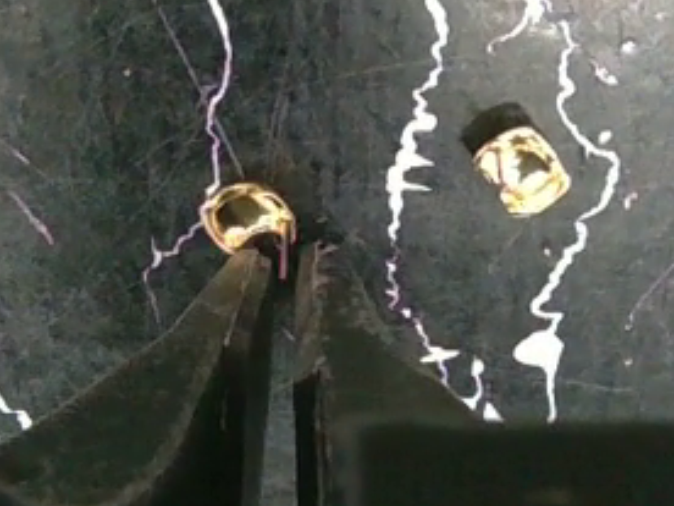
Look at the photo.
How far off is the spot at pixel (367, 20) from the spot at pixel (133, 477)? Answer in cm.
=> About 7.6 cm apart.
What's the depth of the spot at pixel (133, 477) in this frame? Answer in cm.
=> That's 7.2 cm.
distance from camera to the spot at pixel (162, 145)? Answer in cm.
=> Close to 14.1 cm.
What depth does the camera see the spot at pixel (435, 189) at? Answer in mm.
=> Around 146 mm.
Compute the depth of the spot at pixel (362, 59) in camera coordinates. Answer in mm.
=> Maybe 134 mm.
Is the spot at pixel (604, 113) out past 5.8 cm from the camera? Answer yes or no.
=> yes
